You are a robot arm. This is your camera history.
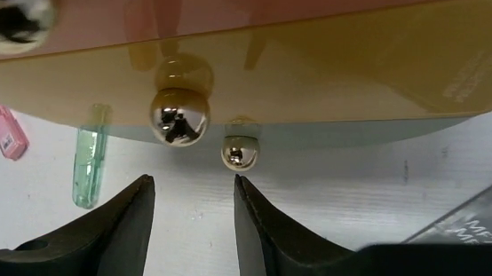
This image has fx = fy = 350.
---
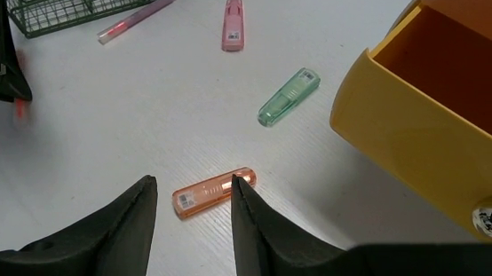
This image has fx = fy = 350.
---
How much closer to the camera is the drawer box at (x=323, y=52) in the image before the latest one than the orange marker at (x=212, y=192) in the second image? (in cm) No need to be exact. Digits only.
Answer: 25
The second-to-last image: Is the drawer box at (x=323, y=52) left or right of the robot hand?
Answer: right
